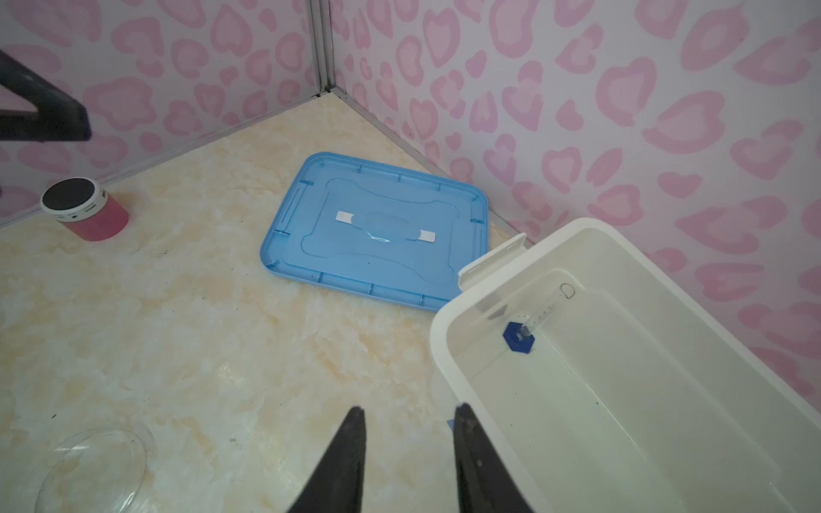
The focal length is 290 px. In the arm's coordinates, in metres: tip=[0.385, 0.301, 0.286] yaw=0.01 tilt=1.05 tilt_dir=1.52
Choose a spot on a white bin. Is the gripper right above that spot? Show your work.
White bin: at (639, 415)
Going straight down, the gripper lands at: (378, 448)
Offset right in the picture ≈ 0.300 m
Offset up in the picture ≈ 0.027 m
Picture right, in the arm's axes = (cos(yaw), sin(yaw)) = (cos(0.01), sin(0.01)) = (1.000, 0.010)
Picture up, in the arm's axes = (-sin(yaw), cos(yaw)) = (-0.010, 1.000)
Move = offset right × picture right + offset up × picture up = 0.300 × (1.000, 0.010) + 0.027 × (-0.010, 1.000) = (0.300, 0.030) m
New position = tip + move = (0.385, 0.301) + (0.300, 0.030) = (0.685, 0.331) m
Length of the move = √(0.300² + 0.030²) = 0.301 m
Lined up (within 0.02 m)? 0.301 ≥ 0.02, so no
